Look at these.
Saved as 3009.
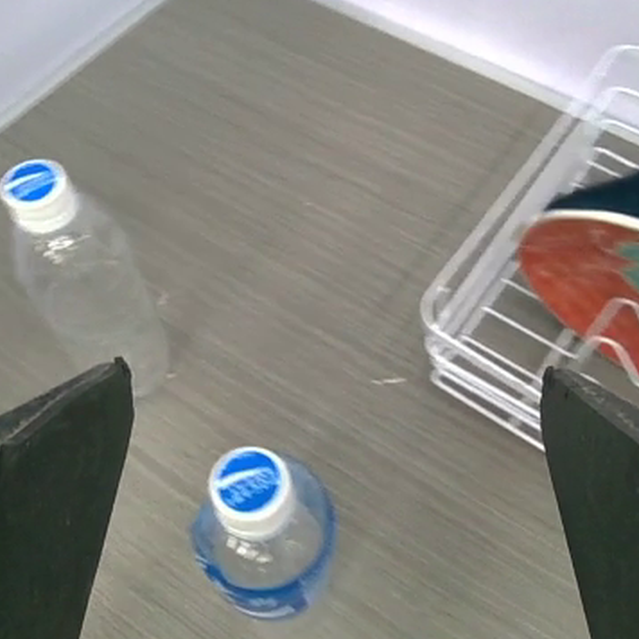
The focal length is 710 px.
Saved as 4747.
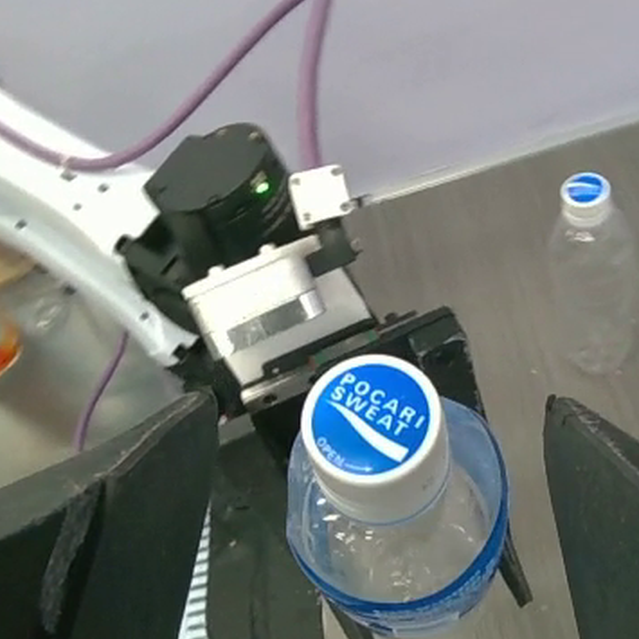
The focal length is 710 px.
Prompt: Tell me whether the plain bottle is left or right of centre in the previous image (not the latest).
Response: Left

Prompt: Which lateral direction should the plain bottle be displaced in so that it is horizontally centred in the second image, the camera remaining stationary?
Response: Left

